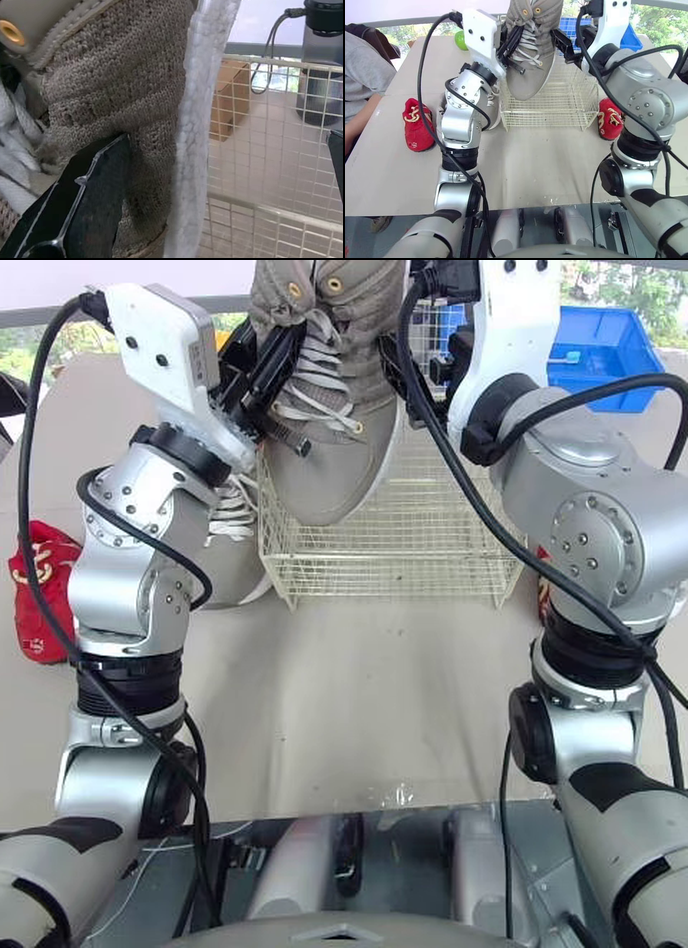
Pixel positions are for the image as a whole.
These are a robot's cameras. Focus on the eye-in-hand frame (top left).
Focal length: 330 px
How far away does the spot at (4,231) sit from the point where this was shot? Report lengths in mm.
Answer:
111 mm
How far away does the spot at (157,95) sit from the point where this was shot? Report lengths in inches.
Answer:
3.6 in
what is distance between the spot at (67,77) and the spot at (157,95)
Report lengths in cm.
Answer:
2.4 cm
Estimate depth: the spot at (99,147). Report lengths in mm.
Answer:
87 mm
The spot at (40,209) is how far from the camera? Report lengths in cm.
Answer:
6.9 cm
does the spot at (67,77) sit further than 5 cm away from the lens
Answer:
Yes
